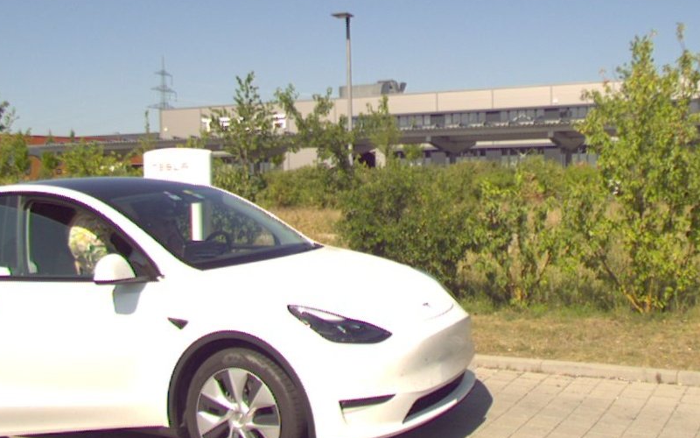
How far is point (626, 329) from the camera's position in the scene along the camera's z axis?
320 inches

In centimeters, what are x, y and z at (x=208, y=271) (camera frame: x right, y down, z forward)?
(-81, 29, 502)

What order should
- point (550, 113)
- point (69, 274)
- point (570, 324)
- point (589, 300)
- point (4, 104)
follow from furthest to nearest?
point (550, 113) > point (4, 104) > point (589, 300) > point (570, 324) > point (69, 274)

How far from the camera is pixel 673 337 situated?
25.1ft

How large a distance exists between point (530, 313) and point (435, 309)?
4166 mm

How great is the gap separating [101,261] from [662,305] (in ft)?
17.4

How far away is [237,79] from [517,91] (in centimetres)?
4169

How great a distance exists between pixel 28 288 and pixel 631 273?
23.3ft

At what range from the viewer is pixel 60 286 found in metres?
4.75

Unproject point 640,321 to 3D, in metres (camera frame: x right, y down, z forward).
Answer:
(2.77, 0.94, 8.30)

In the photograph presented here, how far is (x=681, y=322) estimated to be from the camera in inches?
320

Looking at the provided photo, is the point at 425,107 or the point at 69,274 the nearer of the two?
the point at 69,274

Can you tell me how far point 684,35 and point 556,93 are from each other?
64.6 metres

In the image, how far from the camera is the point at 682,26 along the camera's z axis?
790 cm

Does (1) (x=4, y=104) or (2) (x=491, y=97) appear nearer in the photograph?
(1) (x=4, y=104)

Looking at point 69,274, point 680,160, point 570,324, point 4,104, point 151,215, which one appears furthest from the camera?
point 4,104

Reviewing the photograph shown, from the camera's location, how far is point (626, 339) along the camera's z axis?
7731mm

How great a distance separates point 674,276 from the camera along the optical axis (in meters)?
8.09

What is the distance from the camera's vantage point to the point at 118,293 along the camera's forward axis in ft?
15.7

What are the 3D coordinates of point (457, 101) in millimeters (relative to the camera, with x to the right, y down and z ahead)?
(9209, -9807, 74233)

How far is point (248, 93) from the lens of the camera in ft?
113

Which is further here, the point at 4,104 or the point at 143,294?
the point at 4,104

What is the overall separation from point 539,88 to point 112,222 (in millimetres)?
68857
